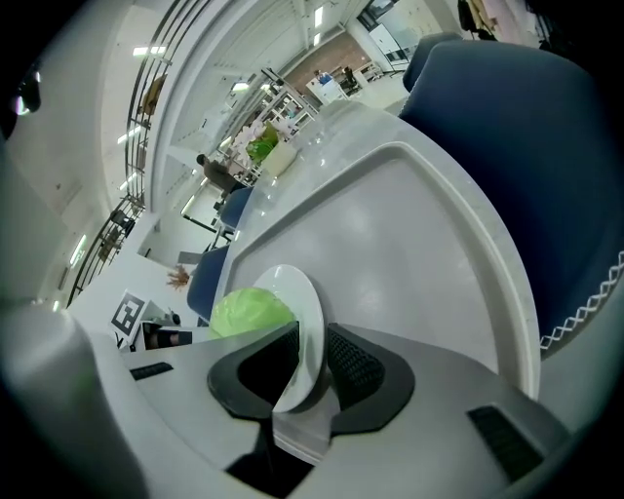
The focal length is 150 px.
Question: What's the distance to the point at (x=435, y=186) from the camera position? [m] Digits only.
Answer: 0.083

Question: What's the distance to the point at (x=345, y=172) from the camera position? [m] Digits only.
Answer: 0.158

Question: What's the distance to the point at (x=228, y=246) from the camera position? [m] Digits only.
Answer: 0.700

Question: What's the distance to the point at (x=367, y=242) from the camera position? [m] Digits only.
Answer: 0.118

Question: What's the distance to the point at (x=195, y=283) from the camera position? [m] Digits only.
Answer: 0.561

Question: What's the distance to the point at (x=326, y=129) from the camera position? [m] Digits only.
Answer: 0.390

